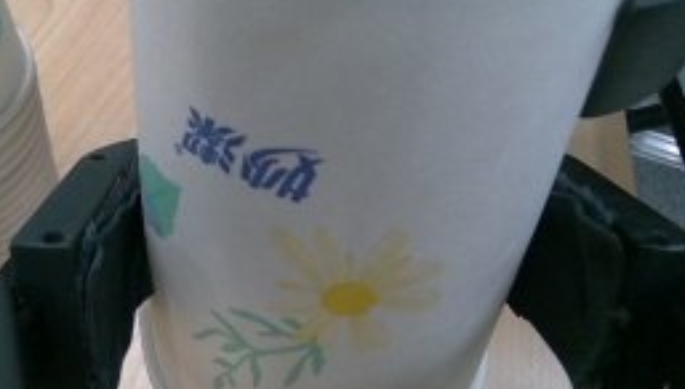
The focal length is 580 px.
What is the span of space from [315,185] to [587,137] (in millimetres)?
326

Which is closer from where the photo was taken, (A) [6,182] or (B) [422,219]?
(B) [422,219]

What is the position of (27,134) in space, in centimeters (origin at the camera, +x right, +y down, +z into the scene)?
(-9.4, -1.8, 16.1)

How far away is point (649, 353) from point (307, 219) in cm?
4.8

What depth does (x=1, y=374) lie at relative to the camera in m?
0.05

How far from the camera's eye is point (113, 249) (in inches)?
3.00

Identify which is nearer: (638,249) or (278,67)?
(278,67)

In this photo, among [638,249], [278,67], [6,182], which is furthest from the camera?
[6,182]

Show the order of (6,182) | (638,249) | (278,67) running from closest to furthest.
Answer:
(278,67) < (638,249) < (6,182)

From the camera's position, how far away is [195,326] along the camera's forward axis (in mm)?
80

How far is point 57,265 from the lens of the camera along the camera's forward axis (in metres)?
0.07

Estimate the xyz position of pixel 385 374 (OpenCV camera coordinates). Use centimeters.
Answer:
(0.5, 2.4, 8.0)

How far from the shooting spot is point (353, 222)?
6.4 centimetres

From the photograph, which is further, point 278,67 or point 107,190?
point 107,190

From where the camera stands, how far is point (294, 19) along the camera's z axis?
0.05 metres

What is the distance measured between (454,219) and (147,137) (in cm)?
3.8

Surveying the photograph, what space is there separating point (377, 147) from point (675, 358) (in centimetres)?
4.8

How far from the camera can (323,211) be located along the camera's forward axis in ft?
0.21

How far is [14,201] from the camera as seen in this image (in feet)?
0.55

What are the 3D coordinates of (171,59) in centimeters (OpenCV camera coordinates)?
(-1.8, -1.4, 5.9)

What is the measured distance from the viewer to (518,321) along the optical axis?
0.26m

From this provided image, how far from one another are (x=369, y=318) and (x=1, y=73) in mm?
126
